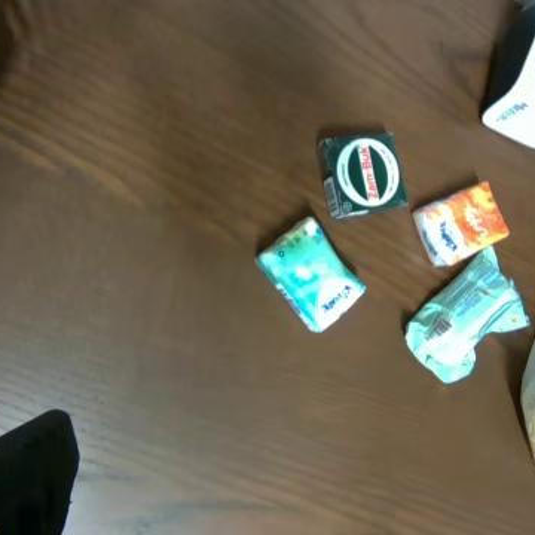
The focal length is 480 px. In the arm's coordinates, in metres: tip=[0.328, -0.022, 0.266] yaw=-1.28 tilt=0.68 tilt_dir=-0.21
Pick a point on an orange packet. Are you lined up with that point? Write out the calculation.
Orange packet: pixel (459, 223)
Where the gripper would land, going straight down: (164, 357)
Gap right in the picture ~ 0.236 m
Gap up in the picture ~ 0.113 m
Picture right, in the arm's axes = (cos(yaw), sin(yaw)) = (cos(-1.28), sin(-1.28)) = (0.287, -0.958)
Picture up, in the arm's axes = (-sin(yaw), cos(yaw)) = (0.958, 0.287)
Move = gap right * picture right + gap up * picture up = 0.236 * (0.287, -0.958) + 0.113 * (0.958, 0.287) = (0.176, -0.194) m
Target = tip + move = (0.328, -0.022) + (0.176, -0.194) = (0.504, -0.216) m
Length of the move = sqrt(0.176**2 + (-0.194)**2) = 0.262 m
Lined up (within 0.02 m)? 0.262 >= 0.02, so no
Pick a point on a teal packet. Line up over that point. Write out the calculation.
Teal packet: pixel (305, 269)
Where the gripper would land, going straight down: (164, 357)
Gap right in the picture ~ 0.095 m
Gap up in the picture ~ 0.066 m
Picture right, in the arm's axes = (cos(yaw), sin(yaw)) = (cos(-1.28), sin(-1.28)) = (0.287, -0.958)
Picture up, in the arm's axes = (-sin(yaw), cos(yaw)) = (0.958, 0.287)
Move = gap right * picture right + gap up * picture up = 0.095 * (0.287, -0.958) + 0.066 * (0.958, 0.287) = (0.090, -0.072) m
Target = tip + move = (0.328, -0.022) + (0.090, -0.072) = (0.418, -0.094) m
Length of the move = sqrt(0.090**2 + (-0.072)**2) = 0.115 m
Lined up already (within 0.02 m)? 0.115 >= 0.02, so no
